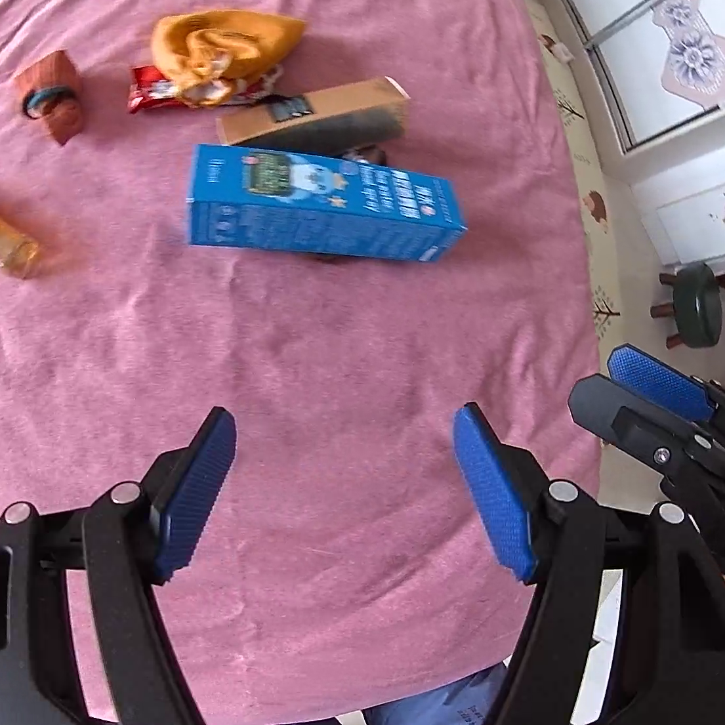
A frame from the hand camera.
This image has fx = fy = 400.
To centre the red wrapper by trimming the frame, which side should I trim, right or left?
right
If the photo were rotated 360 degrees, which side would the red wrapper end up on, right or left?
left
